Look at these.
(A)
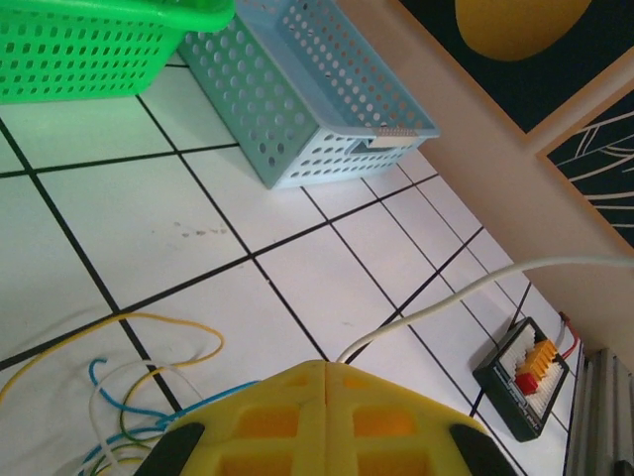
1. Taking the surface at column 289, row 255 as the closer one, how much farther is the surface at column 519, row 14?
Around 0.226 meters
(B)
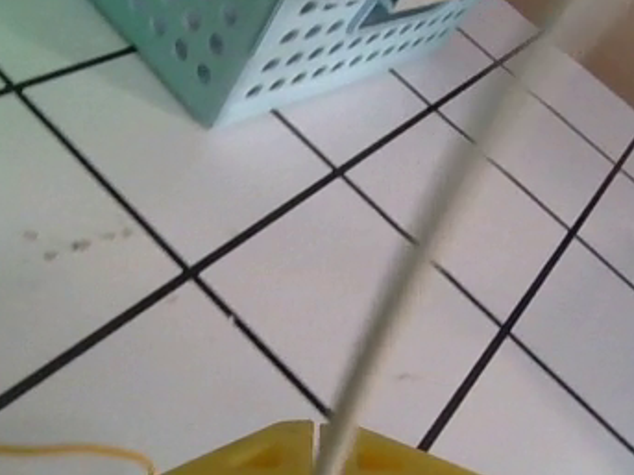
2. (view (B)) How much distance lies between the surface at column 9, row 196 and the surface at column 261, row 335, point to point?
Around 0.098 meters
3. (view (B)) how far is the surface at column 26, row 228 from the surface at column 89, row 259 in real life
Around 0.023 meters
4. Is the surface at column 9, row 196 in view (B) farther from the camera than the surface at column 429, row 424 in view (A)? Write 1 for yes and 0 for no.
1
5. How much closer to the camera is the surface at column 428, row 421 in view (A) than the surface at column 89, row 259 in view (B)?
0.178 meters
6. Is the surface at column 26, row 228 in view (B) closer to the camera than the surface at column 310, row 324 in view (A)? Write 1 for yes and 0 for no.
1
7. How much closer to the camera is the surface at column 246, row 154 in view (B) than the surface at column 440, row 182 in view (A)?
0.257 meters
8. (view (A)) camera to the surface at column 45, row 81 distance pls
Around 0.233 meters
